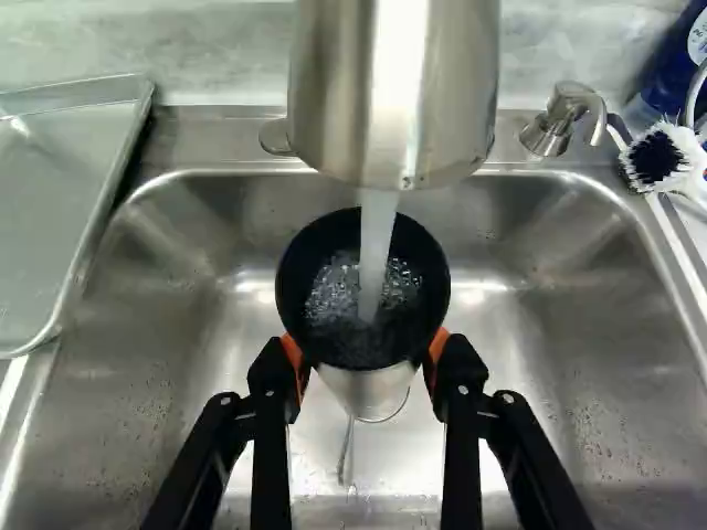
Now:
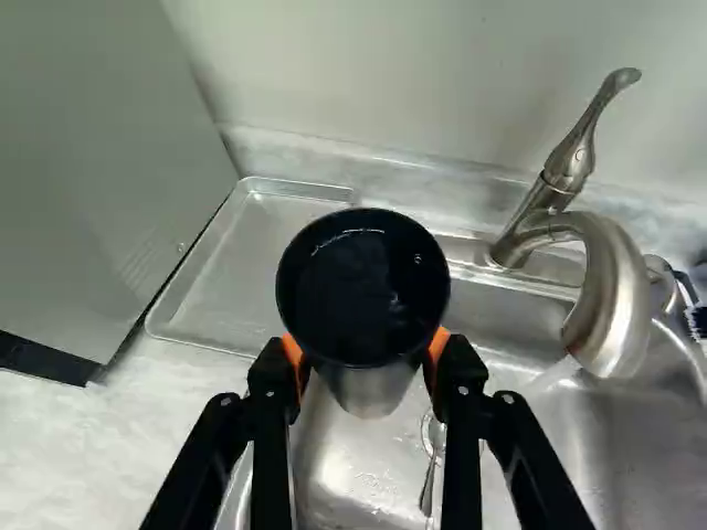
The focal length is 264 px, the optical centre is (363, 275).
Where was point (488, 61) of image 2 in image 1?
out of view
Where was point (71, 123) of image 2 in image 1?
out of view
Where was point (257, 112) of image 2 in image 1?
out of view
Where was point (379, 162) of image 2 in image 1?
[152, 11]
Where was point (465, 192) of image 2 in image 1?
hidden
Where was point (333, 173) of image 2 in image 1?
[101, 53]
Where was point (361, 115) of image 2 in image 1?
out of view
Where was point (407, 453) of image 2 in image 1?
[317, 415]
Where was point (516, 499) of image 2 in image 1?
on the gripper
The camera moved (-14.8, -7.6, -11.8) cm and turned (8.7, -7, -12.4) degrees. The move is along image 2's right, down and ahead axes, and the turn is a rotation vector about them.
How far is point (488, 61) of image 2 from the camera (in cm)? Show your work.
Same point in image 1: out of view, so can't triangulate
Depth by eye ≈ 31.2 cm
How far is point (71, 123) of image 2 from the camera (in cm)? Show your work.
Same point in image 1: out of view, so can't triangulate
Depth by eye ≈ 22.8 cm
